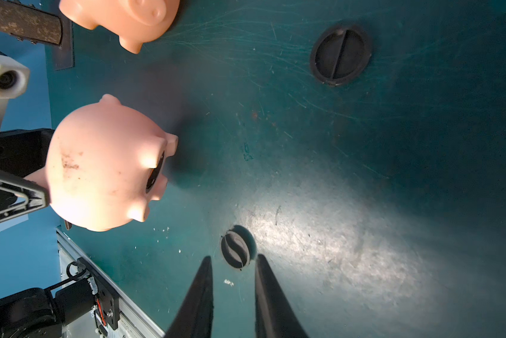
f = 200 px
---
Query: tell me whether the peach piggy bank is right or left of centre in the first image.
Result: left
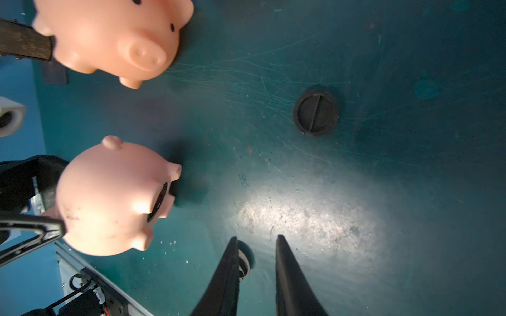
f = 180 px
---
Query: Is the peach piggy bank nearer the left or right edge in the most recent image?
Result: left
